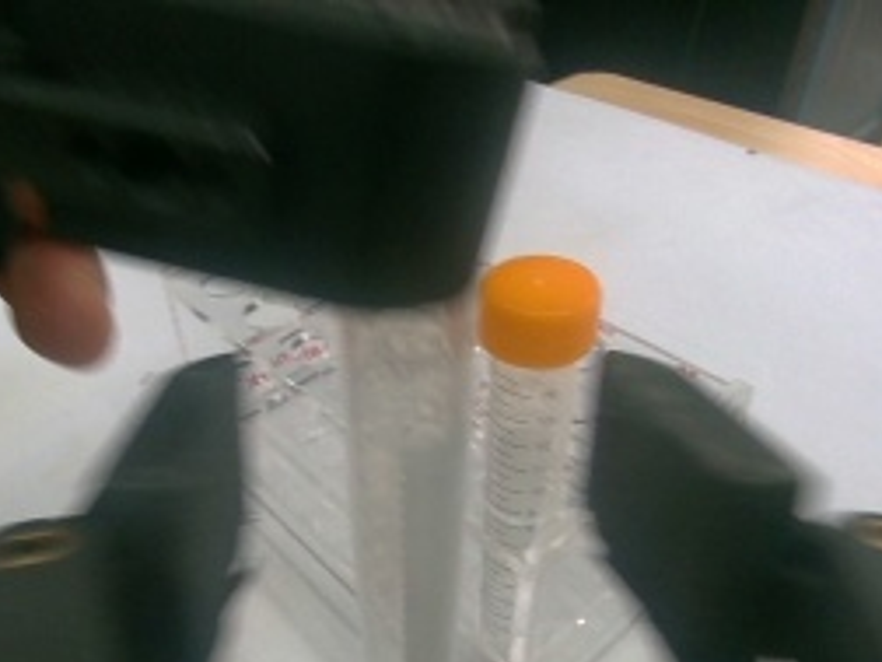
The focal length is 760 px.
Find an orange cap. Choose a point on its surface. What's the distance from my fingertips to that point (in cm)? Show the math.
Where the fingertips would meet: at (423, 465), depth ≈ 11.2 cm
Orange cap: at (540, 288), depth ≈ 13.0 cm
Ahead = object depth - fingertip depth = 13.0 - 11.2 = 1.8 cm
Right of the fingertips ≈ 2.1 cm
Down from the fingertips ≈ -2.9 cm
Total distance = √(ahead² + right² + down²) = √(1.8² + 2.1² + (-2.9)²) = 4.0 cm
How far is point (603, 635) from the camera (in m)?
0.209
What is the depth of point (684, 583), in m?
0.101
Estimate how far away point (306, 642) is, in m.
0.220
